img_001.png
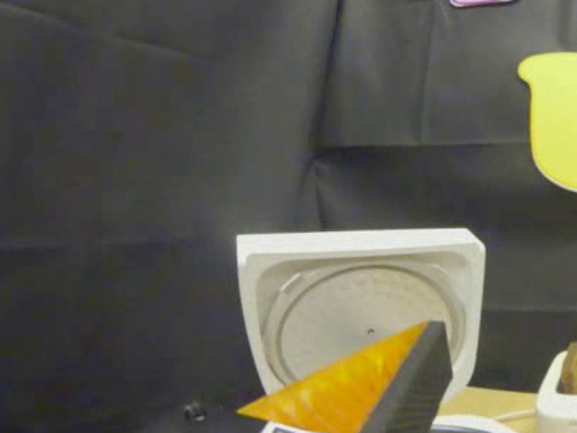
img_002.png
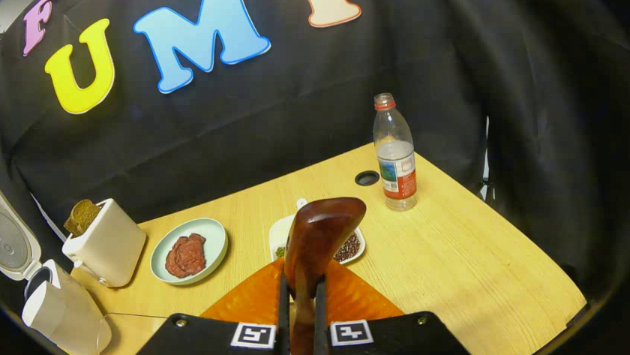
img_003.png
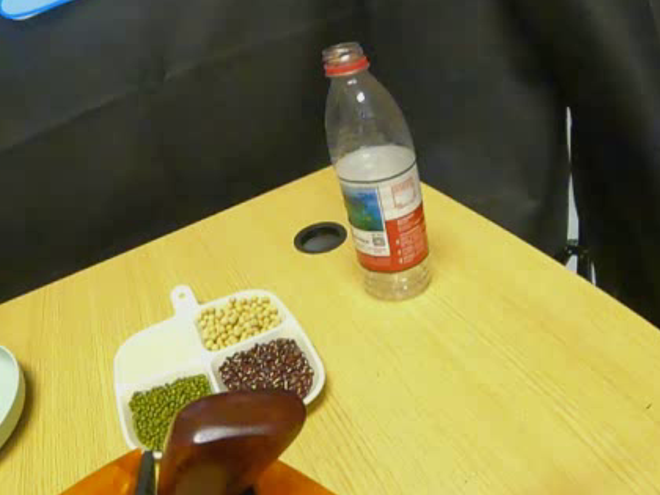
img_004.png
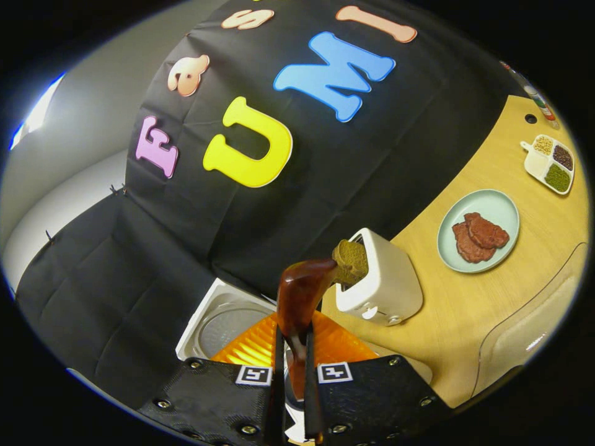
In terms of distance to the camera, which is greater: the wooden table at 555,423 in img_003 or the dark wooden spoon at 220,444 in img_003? the wooden table
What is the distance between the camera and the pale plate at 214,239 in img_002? 0.470 metres
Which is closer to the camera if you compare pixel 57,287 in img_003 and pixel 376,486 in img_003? pixel 376,486 in img_003
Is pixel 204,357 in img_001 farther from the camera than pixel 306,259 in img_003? yes
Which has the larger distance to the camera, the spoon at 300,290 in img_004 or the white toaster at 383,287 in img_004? the white toaster
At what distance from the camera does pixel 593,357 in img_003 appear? 0.306 metres
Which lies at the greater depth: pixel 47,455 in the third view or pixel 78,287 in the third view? pixel 78,287 in the third view
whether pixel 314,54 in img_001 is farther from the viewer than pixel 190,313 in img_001 yes
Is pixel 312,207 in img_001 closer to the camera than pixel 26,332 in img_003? no
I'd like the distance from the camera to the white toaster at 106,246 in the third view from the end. 0.368 metres
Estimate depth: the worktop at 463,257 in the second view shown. 0.277 metres
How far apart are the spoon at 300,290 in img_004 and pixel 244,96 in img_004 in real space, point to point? 0.725 metres
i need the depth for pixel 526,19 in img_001 0.829 metres
